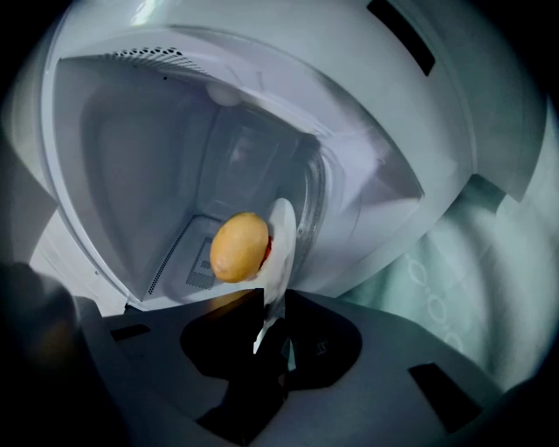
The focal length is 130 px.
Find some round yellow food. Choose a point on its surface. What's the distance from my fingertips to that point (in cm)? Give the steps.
Where the fingertips would meet: pixel (270, 286), depth ≈ 10.7 cm
Round yellow food: pixel (239, 244), depth ≈ 13.2 cm
Forward = object depth − fingertip depth = 13.2 − 10.7 = 2.5 cm
Right of the fingertips ≈ -3.3 cm
Down from the fingertips ≈ -3.2 cm
Distance = √(forward² + right² + down²) = √(2.5² + (-3.3)² + (-3.2)²) = 5.2 cm
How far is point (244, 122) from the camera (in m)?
0.208
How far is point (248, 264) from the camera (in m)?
0.135
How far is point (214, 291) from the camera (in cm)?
23.3
